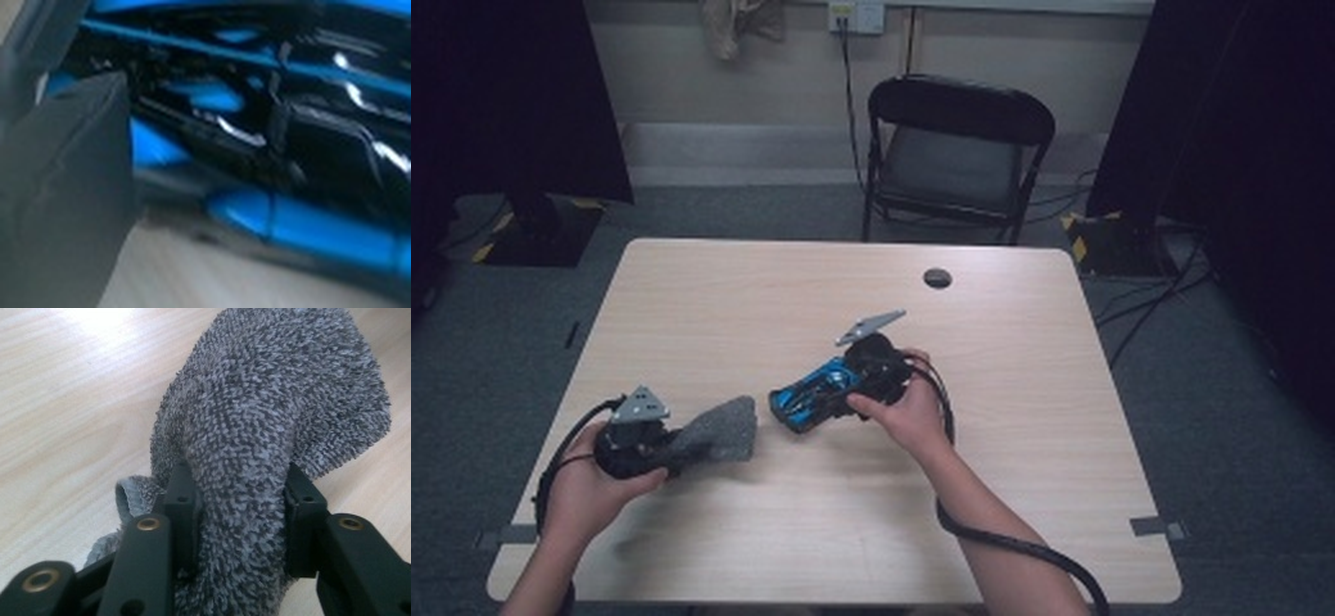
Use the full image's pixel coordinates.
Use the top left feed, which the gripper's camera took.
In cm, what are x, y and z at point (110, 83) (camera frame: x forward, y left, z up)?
(9.1, 1.2, 1.0)

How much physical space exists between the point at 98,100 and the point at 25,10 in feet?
0.236

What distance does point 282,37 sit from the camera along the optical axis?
0.132 metres

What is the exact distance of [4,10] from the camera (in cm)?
19.2

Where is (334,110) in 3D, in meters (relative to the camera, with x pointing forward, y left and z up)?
(0.123, -0.024, 0.008)

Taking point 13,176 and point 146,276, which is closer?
point 13,176

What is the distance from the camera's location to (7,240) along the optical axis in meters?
0.068

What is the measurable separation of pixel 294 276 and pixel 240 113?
0.041 m

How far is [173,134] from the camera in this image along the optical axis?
0.439 ft

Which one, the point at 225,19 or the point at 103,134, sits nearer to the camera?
the point at 103,134

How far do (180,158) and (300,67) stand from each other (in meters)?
0.030

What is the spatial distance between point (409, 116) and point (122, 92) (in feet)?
0.189

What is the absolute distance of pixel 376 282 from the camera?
128mm

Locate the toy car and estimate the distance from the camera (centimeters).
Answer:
(343, 119), 12.2 centimeters

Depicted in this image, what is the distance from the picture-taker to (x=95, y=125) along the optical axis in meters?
0.083

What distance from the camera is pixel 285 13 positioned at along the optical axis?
13.5 cm

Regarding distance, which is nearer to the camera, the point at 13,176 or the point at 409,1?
the point at 13,176

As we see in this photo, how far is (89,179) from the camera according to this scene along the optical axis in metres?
0.082
